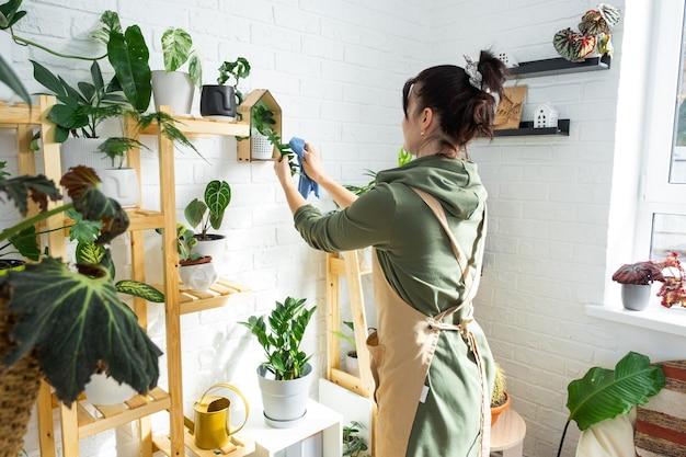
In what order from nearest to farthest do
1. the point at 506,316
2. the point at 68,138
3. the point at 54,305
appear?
the point at 54,305, the point at 68,138, the point at 506,316

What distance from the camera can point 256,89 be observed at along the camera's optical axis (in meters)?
1.75

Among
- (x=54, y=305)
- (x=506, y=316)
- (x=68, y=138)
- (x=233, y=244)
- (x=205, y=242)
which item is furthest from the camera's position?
(x=506, y=316)

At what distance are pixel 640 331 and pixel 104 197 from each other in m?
1.93

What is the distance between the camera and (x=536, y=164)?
2.16 meters

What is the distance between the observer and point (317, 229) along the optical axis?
128 centimetres

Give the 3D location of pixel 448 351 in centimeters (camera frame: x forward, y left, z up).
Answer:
(129, -26, -31)

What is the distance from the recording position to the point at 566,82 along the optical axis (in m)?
2.04

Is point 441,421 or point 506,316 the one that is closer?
point 441,421

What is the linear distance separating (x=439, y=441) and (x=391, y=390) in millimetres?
163

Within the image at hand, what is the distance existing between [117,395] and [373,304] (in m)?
1.33

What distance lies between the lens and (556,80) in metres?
2.06

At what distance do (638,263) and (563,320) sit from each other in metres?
0.36

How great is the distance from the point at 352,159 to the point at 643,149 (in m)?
1.17

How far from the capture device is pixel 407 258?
1.21m

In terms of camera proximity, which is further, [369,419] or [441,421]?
[369,419]

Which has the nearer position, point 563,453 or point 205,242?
point 205,242

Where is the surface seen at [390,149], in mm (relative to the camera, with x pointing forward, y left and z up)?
(2379, -218, 361)

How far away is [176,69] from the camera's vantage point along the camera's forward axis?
1.41 meters

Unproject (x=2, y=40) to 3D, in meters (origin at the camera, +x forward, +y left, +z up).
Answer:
(1.08, 0.71, 0.39)

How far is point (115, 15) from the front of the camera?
53.2 inches

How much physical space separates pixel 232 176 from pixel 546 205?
50.0 inches

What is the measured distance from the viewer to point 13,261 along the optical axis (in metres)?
1.14
